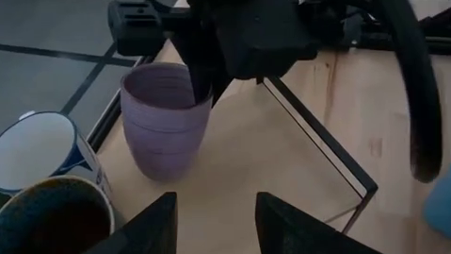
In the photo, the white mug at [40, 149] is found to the left of the gripper.
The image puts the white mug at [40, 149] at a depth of 10 in.
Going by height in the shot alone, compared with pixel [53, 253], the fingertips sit higher.
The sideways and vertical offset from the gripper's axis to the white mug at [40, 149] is 5 in left and 1 in down.
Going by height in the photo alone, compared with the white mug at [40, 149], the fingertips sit lower.
